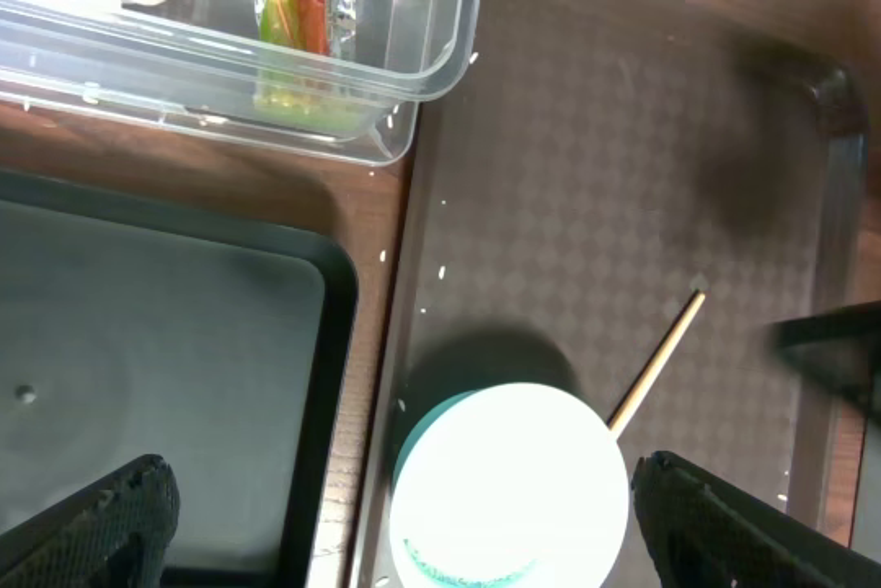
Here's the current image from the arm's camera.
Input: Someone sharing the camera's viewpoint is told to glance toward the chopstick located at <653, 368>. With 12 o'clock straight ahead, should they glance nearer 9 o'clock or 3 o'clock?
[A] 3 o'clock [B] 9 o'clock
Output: [A] 3 o'clock
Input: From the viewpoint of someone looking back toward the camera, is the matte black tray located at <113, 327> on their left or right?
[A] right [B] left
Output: [A] right
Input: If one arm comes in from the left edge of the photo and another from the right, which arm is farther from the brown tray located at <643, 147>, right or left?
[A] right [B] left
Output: [B] left
